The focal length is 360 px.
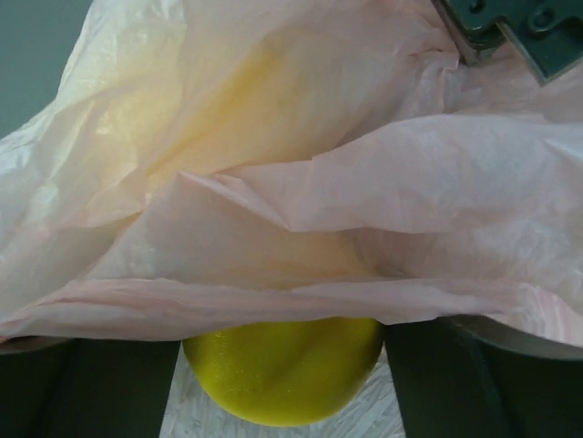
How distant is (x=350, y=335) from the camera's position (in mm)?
115

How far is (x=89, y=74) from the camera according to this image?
14.5cm

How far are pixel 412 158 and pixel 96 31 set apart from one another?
0.138 metres

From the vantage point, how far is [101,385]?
76 millimetres

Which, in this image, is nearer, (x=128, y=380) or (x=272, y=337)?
(x=128, y=380)

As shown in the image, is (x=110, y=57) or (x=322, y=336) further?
(x=110, y=57)

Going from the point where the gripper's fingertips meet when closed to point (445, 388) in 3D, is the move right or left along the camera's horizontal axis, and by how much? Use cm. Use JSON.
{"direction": "right", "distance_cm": 3.9}

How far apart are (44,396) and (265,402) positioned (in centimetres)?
6.5

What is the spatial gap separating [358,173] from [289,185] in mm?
20

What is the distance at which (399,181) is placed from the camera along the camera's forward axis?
100 mm

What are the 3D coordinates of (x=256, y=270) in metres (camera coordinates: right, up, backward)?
(-0.011, -0.013, -0.103)

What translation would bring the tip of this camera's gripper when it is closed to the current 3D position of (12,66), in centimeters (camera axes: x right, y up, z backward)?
(-13.2, 9.6, -1.9)

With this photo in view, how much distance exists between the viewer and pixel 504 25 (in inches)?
3.04

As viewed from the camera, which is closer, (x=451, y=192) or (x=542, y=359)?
(x=542, y=359)

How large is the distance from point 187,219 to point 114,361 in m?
0.040

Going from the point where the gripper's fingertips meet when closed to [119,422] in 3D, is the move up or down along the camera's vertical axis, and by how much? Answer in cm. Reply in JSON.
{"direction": "down", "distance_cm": 2.7}

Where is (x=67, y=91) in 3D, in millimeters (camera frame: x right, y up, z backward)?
(-96, 56, -147)

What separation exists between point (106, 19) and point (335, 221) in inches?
5.13

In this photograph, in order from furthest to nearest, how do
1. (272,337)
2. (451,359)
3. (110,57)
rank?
1. (110,57)
2. (272,337)
3. (451,359)

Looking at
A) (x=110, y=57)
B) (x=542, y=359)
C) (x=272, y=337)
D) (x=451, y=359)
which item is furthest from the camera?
(x=110, y=57)

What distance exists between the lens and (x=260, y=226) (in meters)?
0.102

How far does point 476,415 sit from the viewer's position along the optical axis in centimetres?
7.0

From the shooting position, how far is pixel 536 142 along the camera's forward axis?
3.75 inches

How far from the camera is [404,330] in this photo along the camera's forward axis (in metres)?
0.111

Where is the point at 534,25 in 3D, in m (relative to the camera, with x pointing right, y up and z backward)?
(0.050, 0.041, -0.073)

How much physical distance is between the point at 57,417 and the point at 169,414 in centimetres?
11.4

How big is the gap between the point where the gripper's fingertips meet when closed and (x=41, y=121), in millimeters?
124
